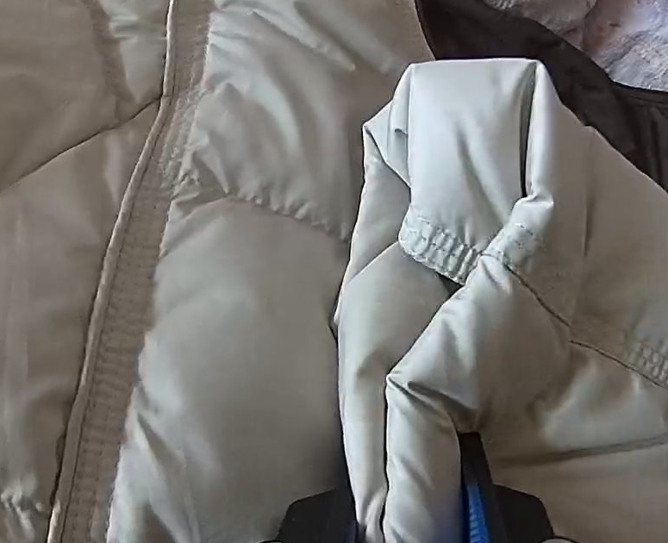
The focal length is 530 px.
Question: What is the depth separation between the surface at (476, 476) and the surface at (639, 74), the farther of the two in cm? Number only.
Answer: 15.0

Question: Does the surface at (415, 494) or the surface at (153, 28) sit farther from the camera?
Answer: surface at (153, 28)

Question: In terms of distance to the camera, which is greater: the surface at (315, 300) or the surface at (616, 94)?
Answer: surface at (616, 94)

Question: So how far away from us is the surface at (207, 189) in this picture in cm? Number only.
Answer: 13.4

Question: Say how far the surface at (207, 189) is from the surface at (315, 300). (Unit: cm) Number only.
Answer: 4.1

